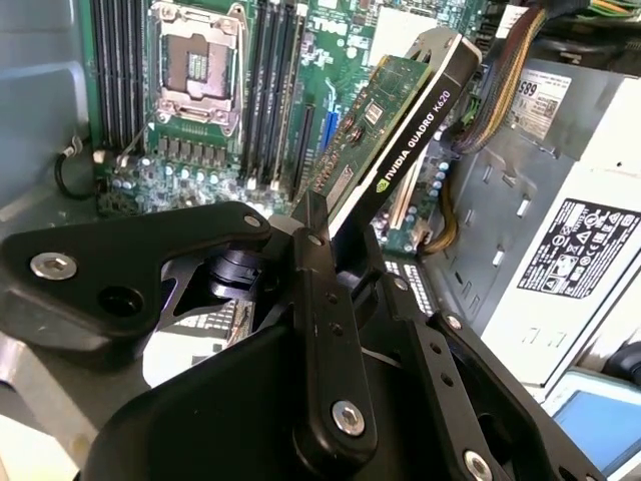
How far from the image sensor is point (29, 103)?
0.886 ft

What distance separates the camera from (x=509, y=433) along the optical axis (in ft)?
0.279

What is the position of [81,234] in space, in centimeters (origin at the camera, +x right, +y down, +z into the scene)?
(-4.6, -0.1, 7.7)

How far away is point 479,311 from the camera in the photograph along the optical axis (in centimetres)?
28.4

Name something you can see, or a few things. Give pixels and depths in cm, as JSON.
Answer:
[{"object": "gpu", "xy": [401, 139], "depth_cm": 12.6}]

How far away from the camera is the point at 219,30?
30.7cm

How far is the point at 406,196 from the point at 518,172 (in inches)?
4.38

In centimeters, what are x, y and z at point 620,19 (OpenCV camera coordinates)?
(18.6, -13.6, 24.3)

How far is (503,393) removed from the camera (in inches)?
3.56

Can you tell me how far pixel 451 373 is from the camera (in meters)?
0.084

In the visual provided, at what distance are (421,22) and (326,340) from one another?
30.3cm

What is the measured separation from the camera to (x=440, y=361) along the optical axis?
0.282 ft

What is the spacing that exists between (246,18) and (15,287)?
0.988 feet

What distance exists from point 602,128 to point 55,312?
0.250 m

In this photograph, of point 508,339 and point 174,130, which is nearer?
point 508,339

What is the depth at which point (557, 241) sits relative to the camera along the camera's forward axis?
23.8cm

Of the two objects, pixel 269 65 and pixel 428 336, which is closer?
pixel 428 336

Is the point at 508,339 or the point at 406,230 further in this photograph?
the point at 406,230
